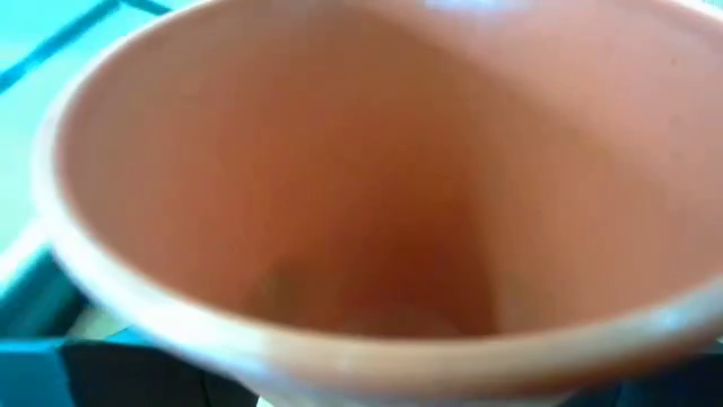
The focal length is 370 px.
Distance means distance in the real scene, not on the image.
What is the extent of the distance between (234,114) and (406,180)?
55 mm

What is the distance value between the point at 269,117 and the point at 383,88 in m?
0.033

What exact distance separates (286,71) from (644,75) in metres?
0.082

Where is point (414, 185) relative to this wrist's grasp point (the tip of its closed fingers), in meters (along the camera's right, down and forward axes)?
(0.006, -0.026, 0.009)

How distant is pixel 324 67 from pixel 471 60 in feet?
0.128

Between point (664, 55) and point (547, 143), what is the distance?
29 mm

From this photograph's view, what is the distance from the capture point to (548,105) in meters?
0.092

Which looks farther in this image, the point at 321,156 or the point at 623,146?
the point at 321,156

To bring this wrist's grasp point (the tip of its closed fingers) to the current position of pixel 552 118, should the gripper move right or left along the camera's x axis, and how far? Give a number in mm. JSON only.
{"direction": "right", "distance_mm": 38}

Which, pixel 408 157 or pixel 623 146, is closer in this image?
pixel 623 146

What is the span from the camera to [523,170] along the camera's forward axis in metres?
0.102

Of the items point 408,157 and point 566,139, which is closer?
point 566,139

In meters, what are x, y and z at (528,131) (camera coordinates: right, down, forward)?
(0.044, -0.020, 0.097)

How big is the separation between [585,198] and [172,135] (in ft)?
0.324

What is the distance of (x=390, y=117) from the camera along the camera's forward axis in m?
0.108

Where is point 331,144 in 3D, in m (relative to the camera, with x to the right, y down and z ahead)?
(-0.010, -0.019, 0.108)

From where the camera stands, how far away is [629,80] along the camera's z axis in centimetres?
8.0

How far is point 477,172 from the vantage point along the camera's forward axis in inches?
4.34

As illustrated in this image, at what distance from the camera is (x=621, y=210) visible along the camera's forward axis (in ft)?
0.271

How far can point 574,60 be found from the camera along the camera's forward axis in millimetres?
86

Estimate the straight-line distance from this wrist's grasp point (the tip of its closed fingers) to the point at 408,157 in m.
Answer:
0.035

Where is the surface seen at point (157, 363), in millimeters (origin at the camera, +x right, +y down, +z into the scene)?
(-28, 21, 49)

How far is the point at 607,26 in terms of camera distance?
81mm

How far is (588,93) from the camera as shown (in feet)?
0.281
